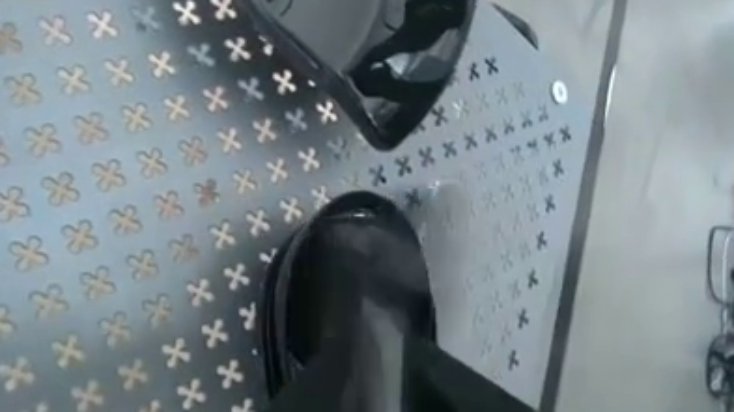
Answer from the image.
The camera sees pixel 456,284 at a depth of 8.2 inches.
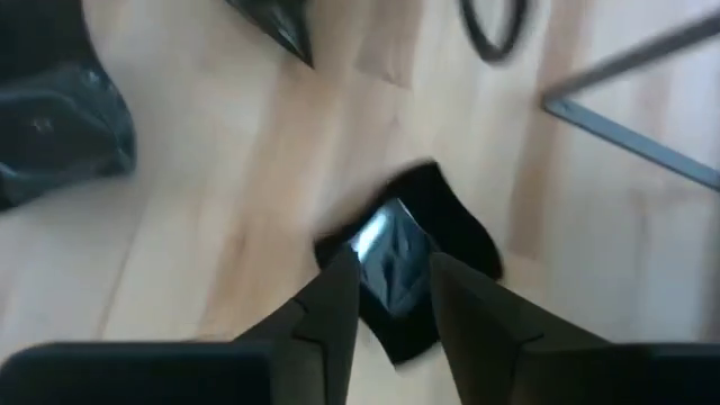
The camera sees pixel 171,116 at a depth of 8.0 inches.
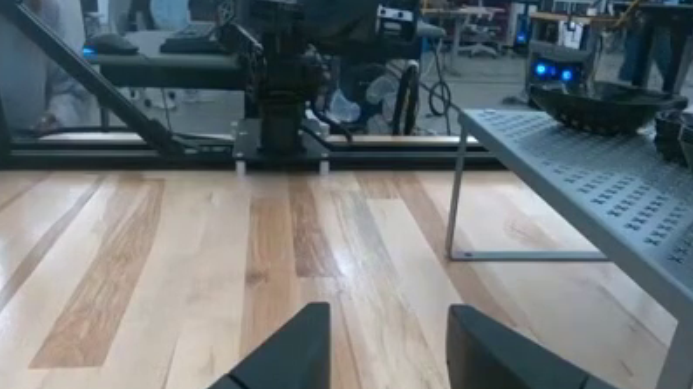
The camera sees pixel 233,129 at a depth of 31.0 inches.
